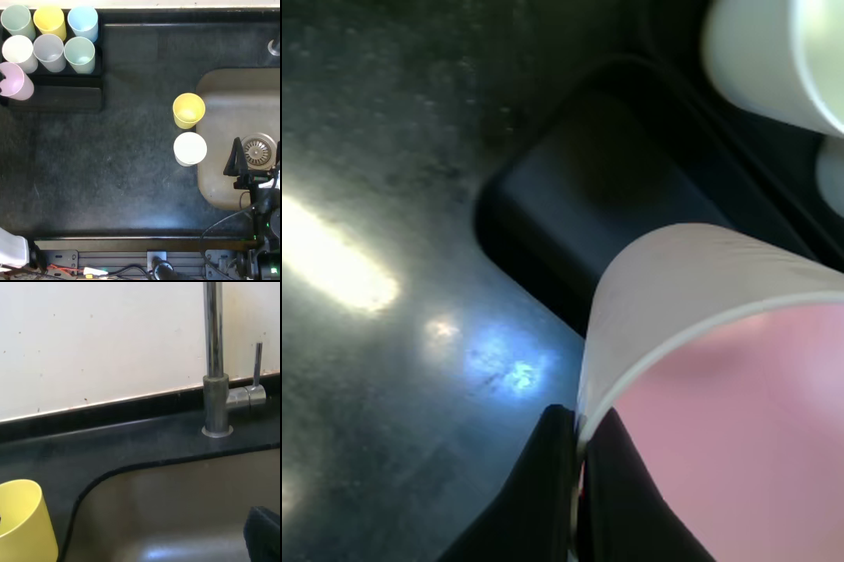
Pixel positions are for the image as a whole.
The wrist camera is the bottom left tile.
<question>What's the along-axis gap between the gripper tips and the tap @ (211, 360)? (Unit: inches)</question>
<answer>11.8 inches</answer>
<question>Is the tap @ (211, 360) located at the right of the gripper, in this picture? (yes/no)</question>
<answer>Yes</answer>
